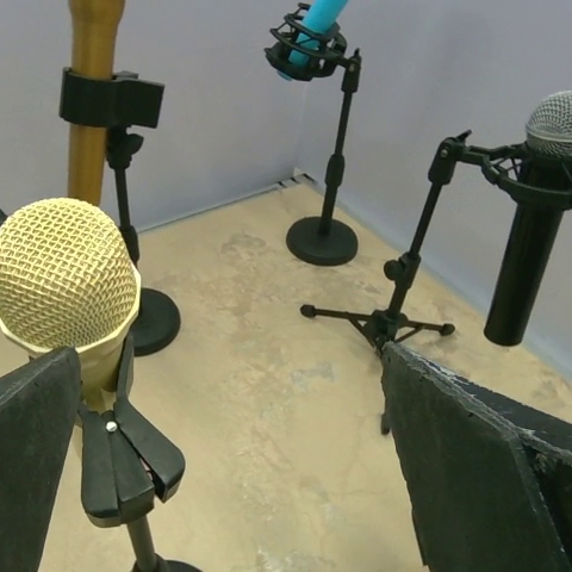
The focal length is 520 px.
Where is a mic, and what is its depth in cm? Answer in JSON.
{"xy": [64, 300], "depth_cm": 15.1}
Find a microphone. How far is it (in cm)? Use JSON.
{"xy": [319, 23], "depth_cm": 59.6}
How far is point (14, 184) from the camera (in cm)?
71.7
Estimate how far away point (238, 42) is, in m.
0.77
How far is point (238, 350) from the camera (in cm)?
64.0
